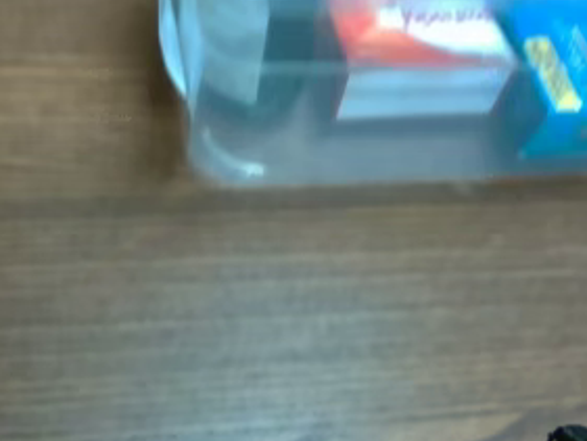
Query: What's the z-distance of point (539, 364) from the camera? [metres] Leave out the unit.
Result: 0.241
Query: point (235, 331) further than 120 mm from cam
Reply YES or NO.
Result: YES.
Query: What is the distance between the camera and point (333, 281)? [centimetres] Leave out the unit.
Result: 24.2
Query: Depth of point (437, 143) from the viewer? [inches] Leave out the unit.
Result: 9.9
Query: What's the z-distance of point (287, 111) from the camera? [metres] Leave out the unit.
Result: 0.221
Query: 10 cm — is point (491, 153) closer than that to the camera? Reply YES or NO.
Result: NO.
